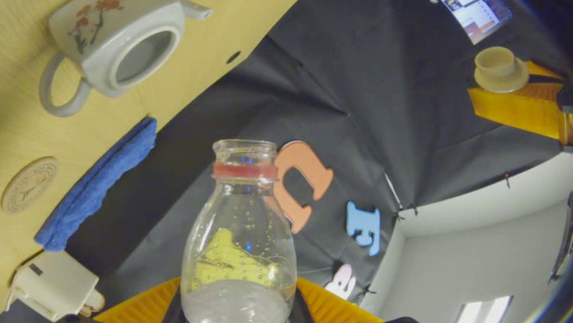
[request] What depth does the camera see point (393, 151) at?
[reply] 1.199 m
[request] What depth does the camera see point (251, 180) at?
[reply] 0.100 m
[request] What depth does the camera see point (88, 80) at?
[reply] 0.062 m
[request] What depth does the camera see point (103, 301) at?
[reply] 0.386 m
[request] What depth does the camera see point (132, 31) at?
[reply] 0.059 m
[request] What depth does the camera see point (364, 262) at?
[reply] 1.162 m
